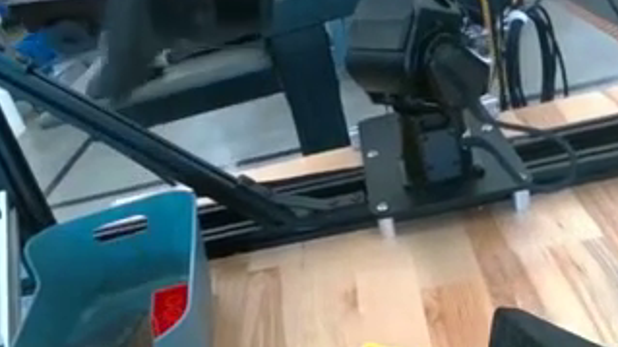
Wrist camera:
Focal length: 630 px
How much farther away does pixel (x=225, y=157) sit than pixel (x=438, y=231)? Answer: 2.365 m
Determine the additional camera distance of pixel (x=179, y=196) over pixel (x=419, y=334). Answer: 0.094 m
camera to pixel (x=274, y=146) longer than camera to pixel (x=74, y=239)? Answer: yes
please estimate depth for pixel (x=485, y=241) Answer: 0.476 m
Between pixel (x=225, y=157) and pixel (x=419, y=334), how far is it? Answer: 2.516 m
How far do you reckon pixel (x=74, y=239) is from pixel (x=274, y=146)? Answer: 2.373 m
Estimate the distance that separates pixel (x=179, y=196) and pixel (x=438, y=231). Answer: 0.208 m
